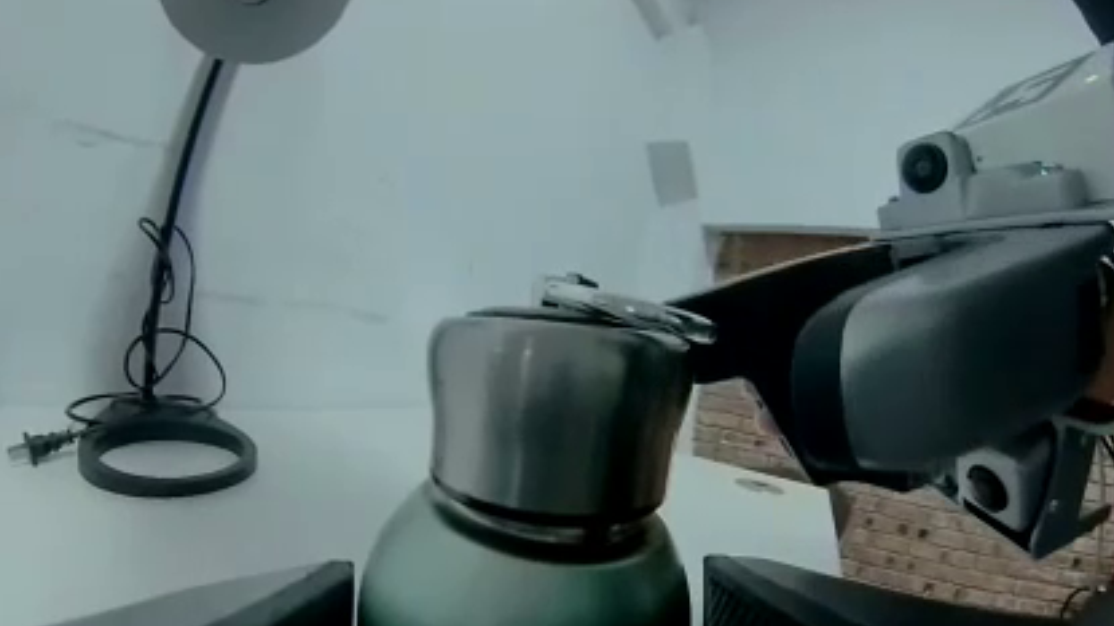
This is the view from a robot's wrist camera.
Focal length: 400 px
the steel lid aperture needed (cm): 5.4
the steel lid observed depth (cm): 7.7
